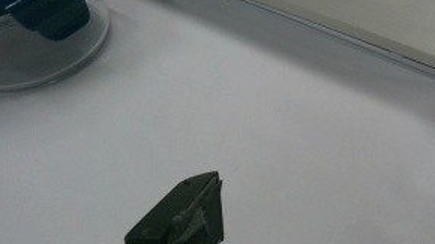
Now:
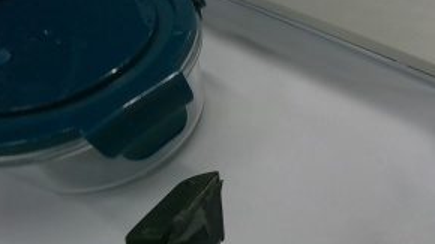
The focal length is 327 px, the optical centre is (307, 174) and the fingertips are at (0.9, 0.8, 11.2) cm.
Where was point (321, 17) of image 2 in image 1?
[315, 9]
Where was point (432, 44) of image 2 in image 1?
[426, 34]
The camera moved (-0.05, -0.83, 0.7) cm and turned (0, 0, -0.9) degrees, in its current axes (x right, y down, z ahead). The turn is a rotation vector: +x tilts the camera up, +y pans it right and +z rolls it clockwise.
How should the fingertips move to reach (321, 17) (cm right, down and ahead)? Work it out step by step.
Same point in image 1: (315, 9)
Lens distortion: small
With the camera's turn undone = (315, 9) rotated by (0, 0, 0.9) degrees = (318, 9)
Disparity in y = 9 - 17 = -8 px, too small to triangulate
Depth ≈ 25.4 cm
Right of the camera = (x - centre x) * depth / focal length = (321 - 307) * 25.4 / 327 = 1.1 cm
Down from the camera = (y - centre y) * depth / focal length = (17 - 174) * 25.4 / 327 = -12.2 cm
Offset = (right, down, depth) - fingertips = (1.1, -12.2, 25.4) - (0.9, 0.8, 11.2) = (0.2, -13.0, 14.2) cm
Between the fingers? no
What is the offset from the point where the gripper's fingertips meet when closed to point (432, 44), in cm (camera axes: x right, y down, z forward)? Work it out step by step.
Same point in image 1: (426, 34)
Lens distortion: small
With the camera's turn undone = (426, 34) rotated by (0, 0, 0.9) degrees = (428, 36)
Disparity in y = 36 - 44 = -8 px, too small to triangulate
Depth ≈ 23.1 cm
Right of the camera = (x - centre x) * depth / focal length = (432 - 307) * 23.1 / 327 = 8.8 cm
Down from the camera = (y - centre y) * depth / focal length = (44 - 174) * 23.1 / 327 = -9.2 cm
Offset = (right, down, depth) - fingertips = (8.8, -9.2, 23.1) - (0.9, 0.8, 11.2) = (7.9, -10.0, 11.9) cm
Between the fingers? no
